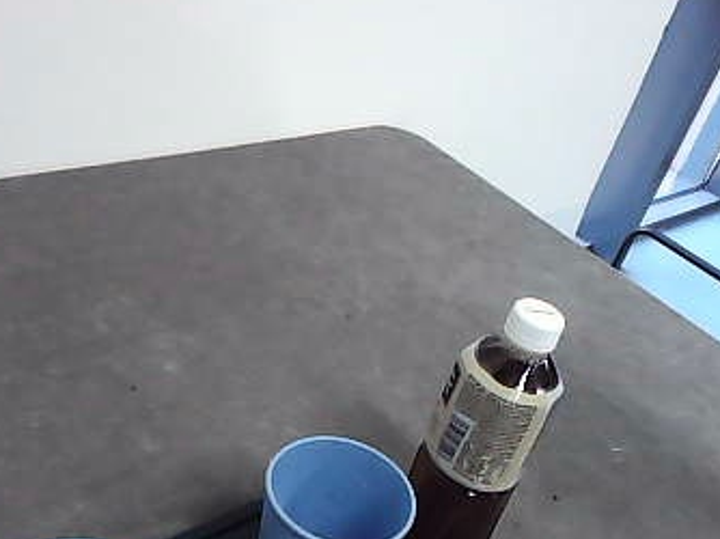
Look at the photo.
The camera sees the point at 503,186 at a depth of 166.9 cm.
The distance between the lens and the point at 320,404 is 76.3 cm.
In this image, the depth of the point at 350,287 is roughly 91.9 cm.
